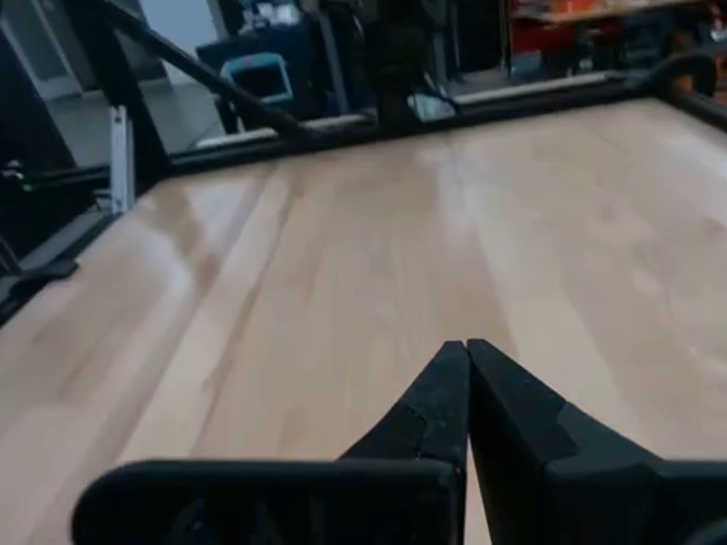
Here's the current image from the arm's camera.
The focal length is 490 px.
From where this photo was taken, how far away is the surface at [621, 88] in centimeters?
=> 65.6
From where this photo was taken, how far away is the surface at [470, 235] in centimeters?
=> 42.5
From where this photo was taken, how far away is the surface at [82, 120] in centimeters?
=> 423.8
